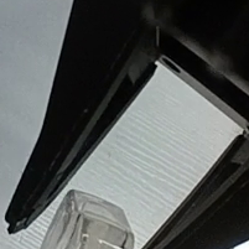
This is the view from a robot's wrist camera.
How far from the camera would you say the surface at (87, 242) is?
A) 94.6 centimeters
B) 11.7 centimeters
C) 23.5 centimeters
D) 47.1 centimeters
B

How far does the surface at (58, 40) lie from the point of view of this shot?
A) 22.2 centimeters
B) 34.7 centimeters
B

Find the distance between the surface at (141, 40) and the camera.
A) 3.5 centimeters
B) 11.3 centimeters
C) 6.3 centimeters
D) 20.4 centimeters
B

